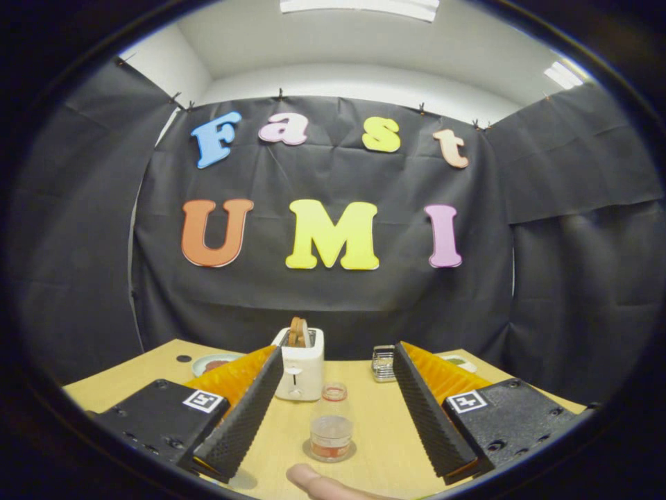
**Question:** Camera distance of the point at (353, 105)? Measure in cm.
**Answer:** About 95.4 centimetres.

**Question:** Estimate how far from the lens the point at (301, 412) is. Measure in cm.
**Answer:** About 37.7 centimetres.

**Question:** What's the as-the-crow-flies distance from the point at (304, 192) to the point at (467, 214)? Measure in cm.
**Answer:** About 71.6 centimetres.

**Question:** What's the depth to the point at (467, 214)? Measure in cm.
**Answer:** About 88.0 centimetres.

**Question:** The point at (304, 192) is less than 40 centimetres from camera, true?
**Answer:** Nope.

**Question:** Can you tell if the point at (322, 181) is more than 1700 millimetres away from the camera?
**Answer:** Nope.

